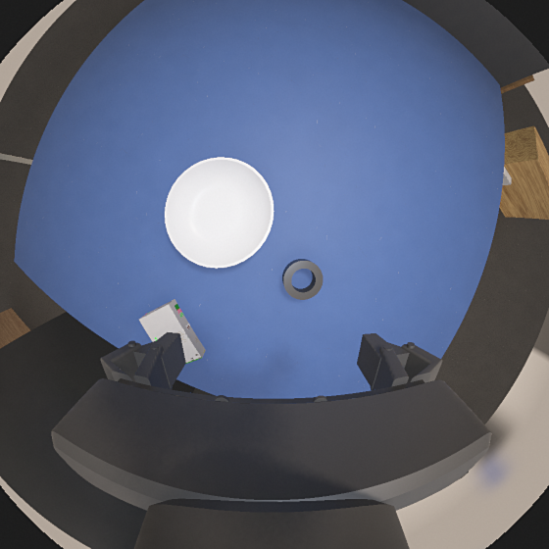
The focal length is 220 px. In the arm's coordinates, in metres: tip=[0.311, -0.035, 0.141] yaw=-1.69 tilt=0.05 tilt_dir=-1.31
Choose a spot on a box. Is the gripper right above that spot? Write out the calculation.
Box: pixel (173, 323)
Where the gripper would land: (266, 281)
Error right in the image ≈ -0.131 m
Error up in the image ≈ -0.053 m
Image right, in the arm's axes = (cos(yaw), sin(yaw)) = (cos(-1.69), sin(-1.69)) = (-0.119, -0.993)
Image up, in the arm's axes = (-sin(yaw), cos(yaw)) = (0.993, -0.119)
Move = error right * image right + error up * image up = -0.131 * (-0.119, -0.993) + (-0.053) * (0.993, -0.119) = (-0.037, 0.136) m
New position = tip + move = (0.311, -0.035) + (-0.037, 0.136) = (0.274, 0.101) m
Length of the move = sqrt((-0.037)^2 + 0.136^2) = 0.141 m
Lined up (within 0.02 m)? 0.141 >= 0.02, so no
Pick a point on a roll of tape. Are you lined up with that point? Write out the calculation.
Roll of tape: pixel (308, 289)
Where the gripper would land: (266, 281)
Error right in the image ≈ 0.056 m
Error up in the image ≈ -0.008 m
Image right, in the arm's axes = (cos(yaw), sin(yaw)) = (cos(-1.69), sin(-1.69)) = (-0.119, -0.993)
Image up, in the arm's axes = (-sin(yaw), cos(yaw)) = (0.993, -0.119)
Move = error right * image right + error up * image up = 0.056 * (-0.119, -0.993) + (-0.008) * (0.993, -0.119) = (-0.015, -0.055) m
New position = tip + move = (0.311, -0.035) + (-0.015, -0.055) = (0.296, -0.090) m
Length of the move = sqrt((-0.015)^2 + (-0.055)^2) = 0.057 m
Lined up (within 0.02 m)? 0.057 >= 0.02, so no
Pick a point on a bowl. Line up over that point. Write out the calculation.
Bowl: pixel (219, 212)
Where the gripper would land: (266, 281)
Error right in the image ≈ -0.062 m
Error up in the image ≈ 0.094 m
Image right, in the arm's axes = (cos(yaw), sin(yaw)) = (cos(-1.69), sin(-1.69)) = (-0.119, -0.993)
Image up, in the arm's axes = (-sin(yaw), cos(yaw)) = (0.993, -0.119)
Move = error right * image right + error up * image up = -0.062 * (-0.119, -0.993) + 0.094 * (0.993, -0.119) = (0.101, 0.050) m
New position = tip + move = (0.311, -0.035) + (0.101, 0.050) = (0.412, 0.015) m
Length of the move = sqrt(0.101^2 + 0.050^2) = 0.113 m
Already lined up (within 0.02 m)? 0.113 >= 0.02, so no
